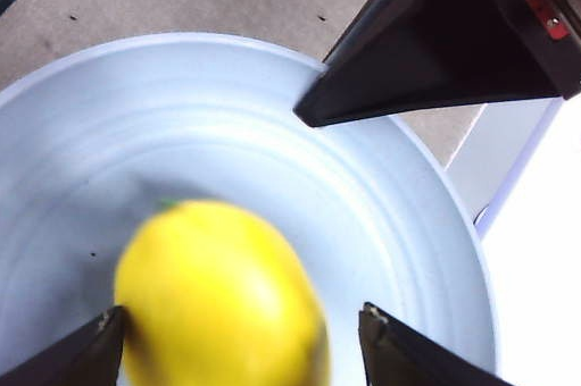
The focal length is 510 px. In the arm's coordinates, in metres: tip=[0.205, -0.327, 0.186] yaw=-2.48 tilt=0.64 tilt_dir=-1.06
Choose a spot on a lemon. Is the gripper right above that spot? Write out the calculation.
Lemon: at (225, 355)
Going straight down, the gripper lands at: (242, 321)
Error right in the image ≈ -0.004 m
Error up in the image ≈ -0.008 m
Image right, in the arm's axes = (cos(yaw), sin(yaw)) = (cos(-2.48), sin(-2.48)) = (-0.789, -0.614)
Image up, in the arm's axes = (-sin(yaw), cos(yaw)) = (0.614, -0.789)
Move = error right · image right + error up · image up = -0.004 · (-0.789, -0.614) + (-0.008) · (0.614, -0.789) = (-0.002, 0.009) m
New position = tip + move = (0.205, -0.327) + (-0.002, 0.009) = (0.203, -0.318) m
Length of the move = √((-0.002)² + 0.009²) = 0.009 m
Lined up (within 0.02 m)? 0.009 < 0.02, so yes
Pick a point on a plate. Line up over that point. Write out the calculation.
Plate: at (5, 236)
Going straight down, the gripper lands at: (242, 321)
Error right in the image ≈ -0.073 m
Error up in the image ≈ 0.030 m
Image right, in the arm's axes = (cos(yaw), sin(yaw)) = (cos(-2.48), sin(-2.48)) = (-0.789, -0.614)
Image up, in the arm's axes = (-sin(yaw), cos(yaw)) = (0.614, -0.789)
Move = error right · image right + error up · image up = -0.073 · (-0.789, -0.614) + 0.030 · (0.614, -0.789) = (0.076, 0.021) m
New position = tip + move = (0.205, -0.327) + (0.076, 0.021) = (0.281, -0.306) m
Length of the move = √(0.076² + 0.021²) = 0.079 m
Lined up before the move (within 0.02 m)? 0.079 ≥ 0.02, so no
